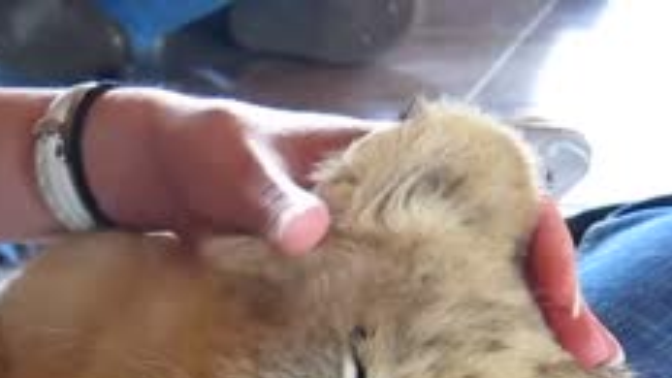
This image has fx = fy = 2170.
the white beaded bracelet estimated length: 2.4 inches
the white beaded bracelet observed depth: 37.7 inches
